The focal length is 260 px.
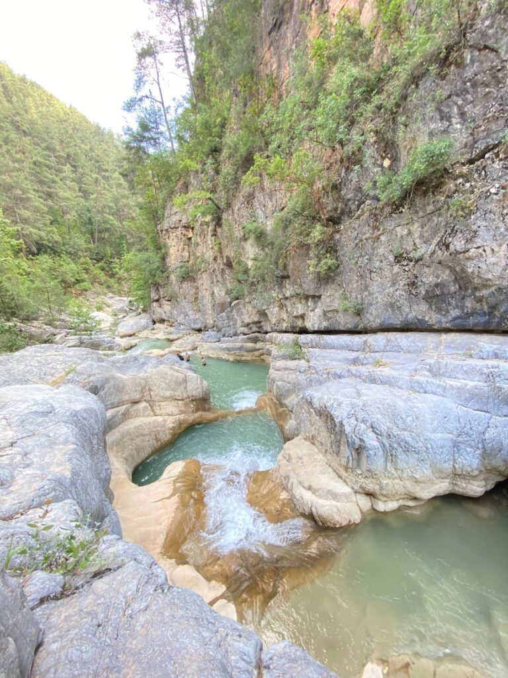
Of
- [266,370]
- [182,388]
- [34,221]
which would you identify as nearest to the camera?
[182,388]

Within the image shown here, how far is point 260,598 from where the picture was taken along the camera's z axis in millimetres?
3309

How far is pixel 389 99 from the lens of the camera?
6.41m

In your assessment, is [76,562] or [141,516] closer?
[76,562]

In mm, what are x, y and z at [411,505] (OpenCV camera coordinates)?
(2605, 2747, 4293)

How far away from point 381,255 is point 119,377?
25.7ft

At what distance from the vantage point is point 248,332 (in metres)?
15.2

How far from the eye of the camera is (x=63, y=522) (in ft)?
7.98

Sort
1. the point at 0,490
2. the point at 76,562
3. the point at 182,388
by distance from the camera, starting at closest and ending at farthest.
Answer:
the point at 76,562 < the point at 0,490 < the point at 182,388

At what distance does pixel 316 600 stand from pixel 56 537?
313 centimetres

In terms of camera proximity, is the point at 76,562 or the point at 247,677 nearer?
the point at 247,677

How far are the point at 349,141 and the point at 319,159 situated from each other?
4.71 feet

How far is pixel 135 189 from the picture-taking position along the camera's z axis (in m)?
24.7

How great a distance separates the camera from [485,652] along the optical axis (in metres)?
2.67

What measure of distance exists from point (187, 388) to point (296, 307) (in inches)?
220

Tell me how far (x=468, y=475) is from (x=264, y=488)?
341 cm

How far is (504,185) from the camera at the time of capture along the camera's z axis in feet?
15.4

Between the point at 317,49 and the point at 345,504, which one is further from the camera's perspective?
the point at 317,49

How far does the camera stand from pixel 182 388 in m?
7.73

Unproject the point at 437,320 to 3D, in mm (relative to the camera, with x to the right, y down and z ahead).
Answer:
(4234, -420, 5996)

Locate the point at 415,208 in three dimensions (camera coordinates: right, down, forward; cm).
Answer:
(375, -304, 605)

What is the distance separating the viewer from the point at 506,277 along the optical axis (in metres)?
4.82

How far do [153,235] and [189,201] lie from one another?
661cm
